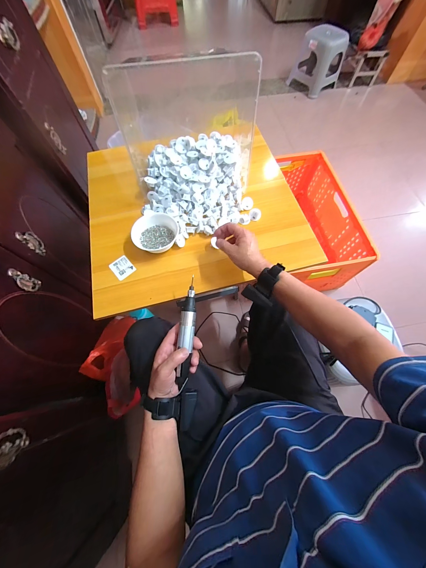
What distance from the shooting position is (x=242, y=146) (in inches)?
24.24

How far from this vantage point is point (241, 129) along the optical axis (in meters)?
0.60

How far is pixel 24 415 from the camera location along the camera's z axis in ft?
1.34

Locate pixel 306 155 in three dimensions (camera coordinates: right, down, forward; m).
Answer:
(0.446, -0.614, 1.028)

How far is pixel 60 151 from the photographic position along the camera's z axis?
2.214ft

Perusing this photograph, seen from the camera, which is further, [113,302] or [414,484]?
[113,302]

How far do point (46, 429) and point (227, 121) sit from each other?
853 millimetres

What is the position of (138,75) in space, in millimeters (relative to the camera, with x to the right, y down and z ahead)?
(-176, -496, 513)

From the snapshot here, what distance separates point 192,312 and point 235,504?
28.8cm

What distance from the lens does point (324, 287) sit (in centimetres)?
102.7

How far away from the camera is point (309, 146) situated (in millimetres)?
1508

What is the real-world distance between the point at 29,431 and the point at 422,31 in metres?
2.92

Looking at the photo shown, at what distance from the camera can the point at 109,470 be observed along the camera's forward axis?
610mm

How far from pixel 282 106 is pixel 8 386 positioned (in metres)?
2.18

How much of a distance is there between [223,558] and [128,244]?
0.57 m

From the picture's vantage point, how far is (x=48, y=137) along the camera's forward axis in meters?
0.62

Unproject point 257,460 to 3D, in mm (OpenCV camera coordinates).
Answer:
(62, 247, 301)

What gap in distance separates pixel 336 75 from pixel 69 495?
8.859ft

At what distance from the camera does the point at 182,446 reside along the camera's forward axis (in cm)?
41.2

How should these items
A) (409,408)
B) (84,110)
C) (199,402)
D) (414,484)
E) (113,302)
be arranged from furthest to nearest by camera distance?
(84,110) → (113,302) → (199,402) → (409,408) → (414,484)

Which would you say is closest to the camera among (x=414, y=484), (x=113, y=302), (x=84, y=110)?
(x=414, y=484)

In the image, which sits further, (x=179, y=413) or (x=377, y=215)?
(x=377, y=215)

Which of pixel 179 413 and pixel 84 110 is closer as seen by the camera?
pixel 179 413
